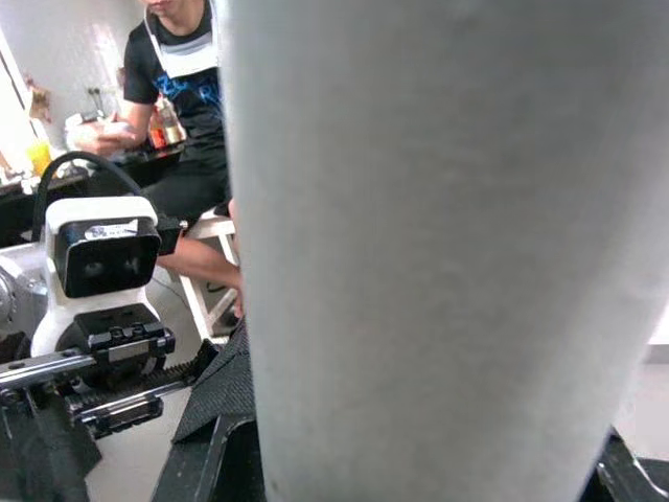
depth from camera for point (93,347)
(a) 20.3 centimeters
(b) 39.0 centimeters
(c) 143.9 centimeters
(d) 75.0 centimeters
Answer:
a
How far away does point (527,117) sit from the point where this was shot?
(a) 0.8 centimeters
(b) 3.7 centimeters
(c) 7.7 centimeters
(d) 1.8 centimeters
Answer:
b
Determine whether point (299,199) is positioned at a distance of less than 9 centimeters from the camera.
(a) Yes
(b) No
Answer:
a
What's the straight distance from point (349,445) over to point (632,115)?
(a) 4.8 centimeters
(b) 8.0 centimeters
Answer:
a
